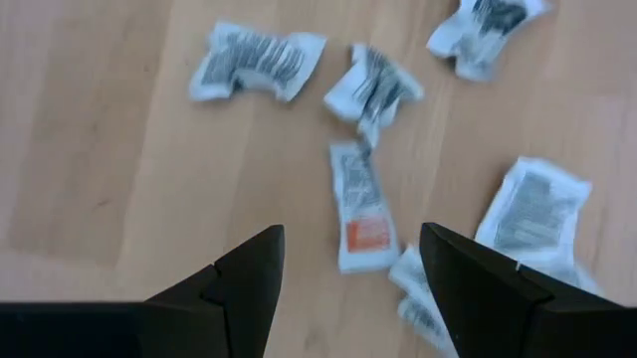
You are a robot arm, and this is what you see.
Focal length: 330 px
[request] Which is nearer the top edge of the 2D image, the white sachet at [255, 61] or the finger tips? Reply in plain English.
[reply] The white sachet at [255, 61] is nearer the top of the 2D image than the finger tips.
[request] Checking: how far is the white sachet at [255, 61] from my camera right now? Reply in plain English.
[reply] 14.1 centimeters.
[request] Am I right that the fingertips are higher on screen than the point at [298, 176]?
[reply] No.
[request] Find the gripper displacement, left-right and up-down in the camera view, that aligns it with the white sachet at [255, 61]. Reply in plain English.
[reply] Shift it 3.9 centimeters to the left and 5.5 centimeters up.
